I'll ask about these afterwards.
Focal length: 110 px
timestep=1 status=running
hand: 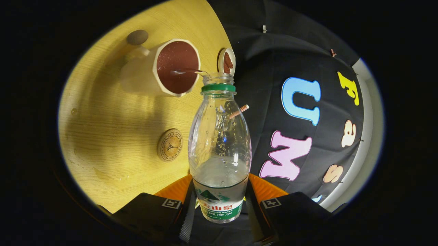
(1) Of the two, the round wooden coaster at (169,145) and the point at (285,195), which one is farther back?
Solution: The round wooden coaster at (169,145)
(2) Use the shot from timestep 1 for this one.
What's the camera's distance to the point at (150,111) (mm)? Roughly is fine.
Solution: 218 mm
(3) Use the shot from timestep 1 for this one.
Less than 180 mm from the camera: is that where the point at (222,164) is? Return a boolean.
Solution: True
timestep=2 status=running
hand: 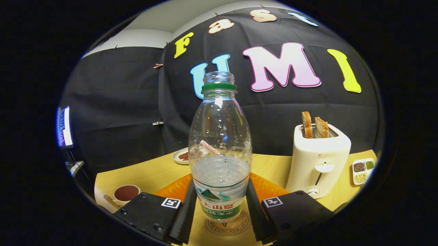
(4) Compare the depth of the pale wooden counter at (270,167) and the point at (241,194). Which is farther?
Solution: The pale wooden counter at (270,167)
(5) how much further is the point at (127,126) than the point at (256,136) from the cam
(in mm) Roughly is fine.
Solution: 191 mm
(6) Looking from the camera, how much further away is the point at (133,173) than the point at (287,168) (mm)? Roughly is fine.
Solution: 66 mm
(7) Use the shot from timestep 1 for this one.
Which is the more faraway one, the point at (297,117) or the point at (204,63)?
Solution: The point at (297,117)
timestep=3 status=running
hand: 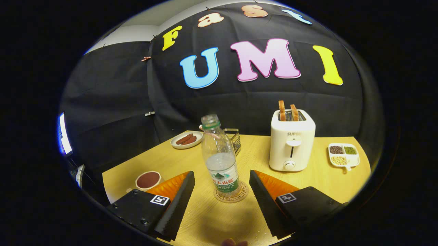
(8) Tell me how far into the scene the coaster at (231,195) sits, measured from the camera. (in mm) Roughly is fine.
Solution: 219 mm
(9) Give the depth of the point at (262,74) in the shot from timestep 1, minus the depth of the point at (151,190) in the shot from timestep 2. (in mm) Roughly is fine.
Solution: 331 mm
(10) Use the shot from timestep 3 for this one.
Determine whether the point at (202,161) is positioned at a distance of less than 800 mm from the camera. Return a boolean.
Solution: True
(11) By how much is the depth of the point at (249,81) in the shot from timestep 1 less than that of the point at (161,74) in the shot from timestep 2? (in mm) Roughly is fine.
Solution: 316 mm
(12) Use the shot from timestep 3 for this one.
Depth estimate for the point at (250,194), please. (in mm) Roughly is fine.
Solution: 217 mm
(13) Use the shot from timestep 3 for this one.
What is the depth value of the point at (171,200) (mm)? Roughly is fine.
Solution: 71 mm
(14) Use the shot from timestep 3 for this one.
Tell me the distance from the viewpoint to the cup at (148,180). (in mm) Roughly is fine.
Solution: 218 mm
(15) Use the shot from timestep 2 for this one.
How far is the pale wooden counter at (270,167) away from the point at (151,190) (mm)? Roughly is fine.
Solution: 429 mm
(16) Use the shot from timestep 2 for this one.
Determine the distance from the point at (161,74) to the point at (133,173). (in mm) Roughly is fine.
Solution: 1093 mm
